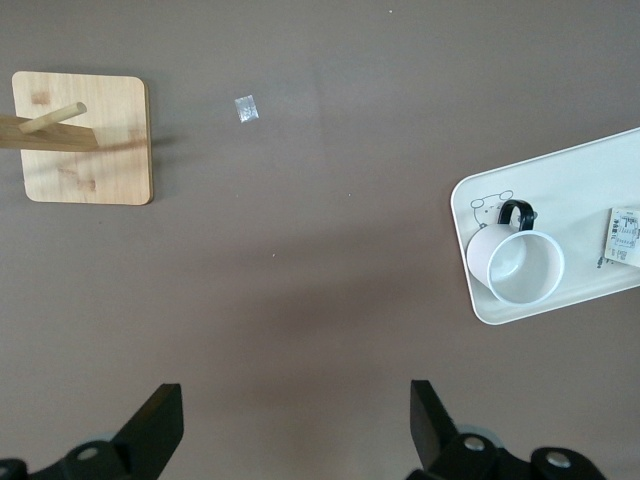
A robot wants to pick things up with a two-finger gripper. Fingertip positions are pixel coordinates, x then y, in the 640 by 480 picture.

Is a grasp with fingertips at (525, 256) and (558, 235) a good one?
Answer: Yes

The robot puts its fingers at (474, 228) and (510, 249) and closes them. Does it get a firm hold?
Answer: Yes

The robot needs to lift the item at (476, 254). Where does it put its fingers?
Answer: [[516, 249], [556, 226]]

